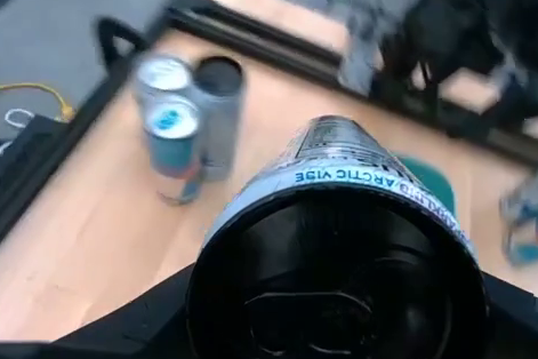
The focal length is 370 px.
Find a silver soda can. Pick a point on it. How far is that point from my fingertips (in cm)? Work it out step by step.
Where the fingertips would meet: pixel (333, 266), depth ≈ 11.0 cm
Silver soda can: pixel (173, 116), depth ≈ 34.9 cm
Forward = object depth - fingertip depth = 34.9 - 11.0 = 23.9 cm
Right of the fingertips ≈ -12.9 cm
Down from the fingertips ≈ -10.0 cm
Total distance = √(forward² + right² + down²) = √(23.9² + (-12.9)² + (-10.0)²) = 28.9 cm
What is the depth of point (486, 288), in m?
0.07
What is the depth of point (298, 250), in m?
0.07
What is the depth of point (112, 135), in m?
0.47
